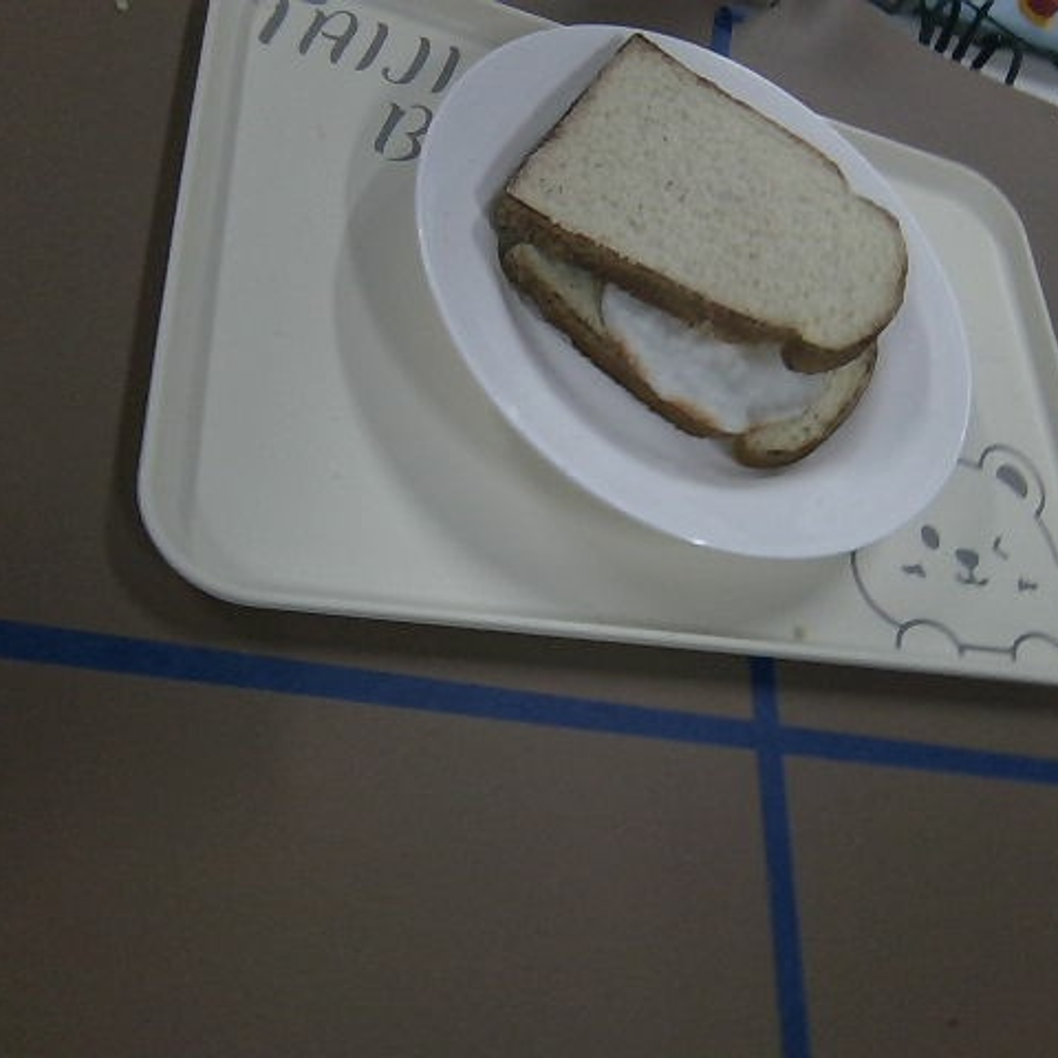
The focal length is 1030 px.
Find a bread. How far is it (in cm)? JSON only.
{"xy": [675, 192], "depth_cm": 36.4}
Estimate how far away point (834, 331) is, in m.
0.358
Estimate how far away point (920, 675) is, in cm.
38.2
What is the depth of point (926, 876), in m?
0.350
